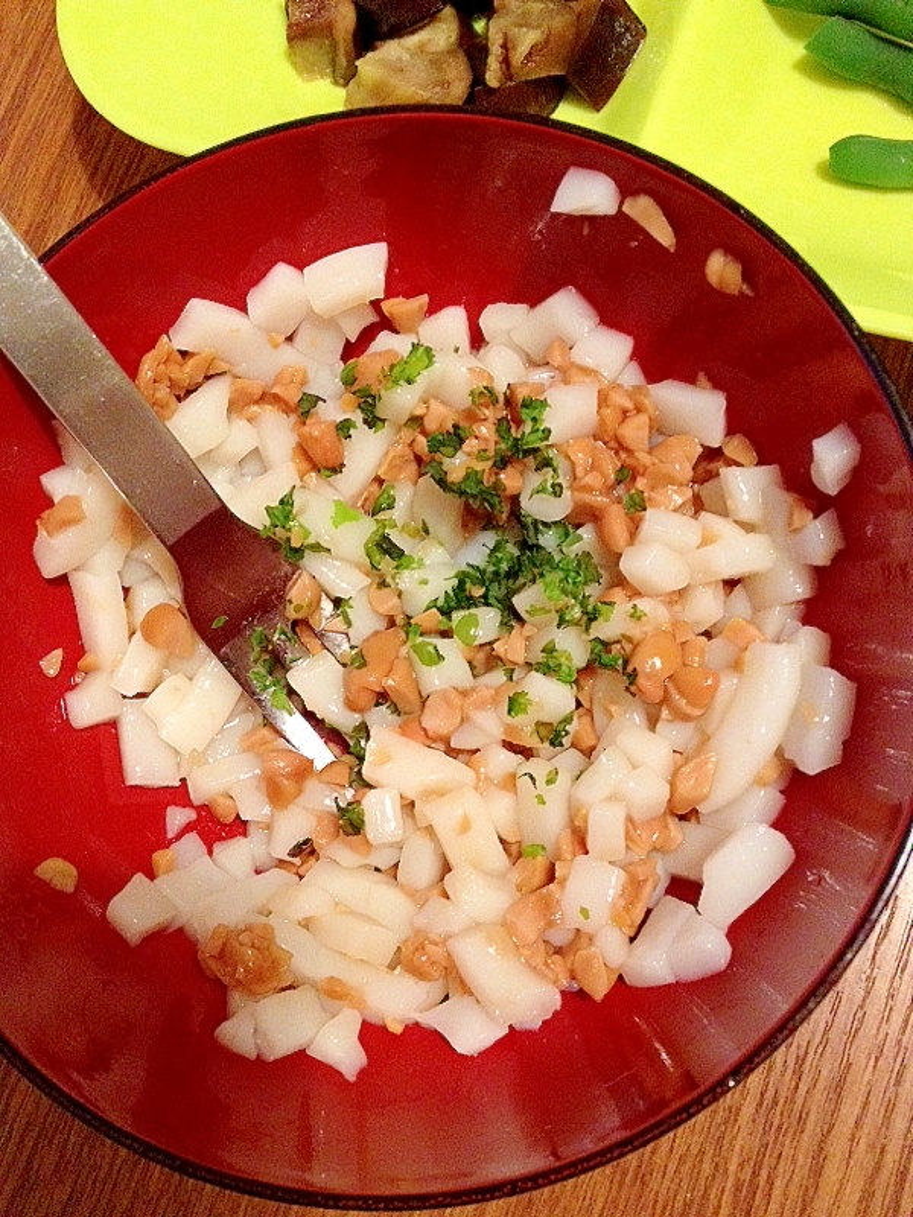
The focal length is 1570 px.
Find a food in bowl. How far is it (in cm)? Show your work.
Position in the image: (457, 660)
Edge pixels: (384, 247), (499, 1038)
Size in pixels = √((499 − 384)² + (1038 − 247)²) = 799 px
True size ≈ 9.7 cm
Distance from the camera = focal length × true size / size in pixels = 1570 × 9.7 / 799 = 19.1 cm
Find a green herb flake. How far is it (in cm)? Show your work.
Position in the image: (469, 487)
Edge pixels: (425, 466), (502, 504)
Size in pixels = √((502 − 425)² + (504 − 466)²) = 86 px
True size ≈ 1.1 cm
Distance from the camera = focal length × true size / size in pixels = 1570 × 1.1 / 86 = 20.1 cm
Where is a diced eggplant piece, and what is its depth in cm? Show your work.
Position in the image: (522, 96)
Edge pixels: (473, 101), (563, 92)
Size in pixels = √((563 − 473)² + (101 − 92)²) = 90 px
True size ≈ 1.2 cm
Distance from the camera = focal length × true size / size in pixels = 1570 × 1.2 / 90 = 20.9 cm
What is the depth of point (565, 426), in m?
0.19
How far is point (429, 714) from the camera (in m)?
0.19
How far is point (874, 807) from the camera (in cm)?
17.4
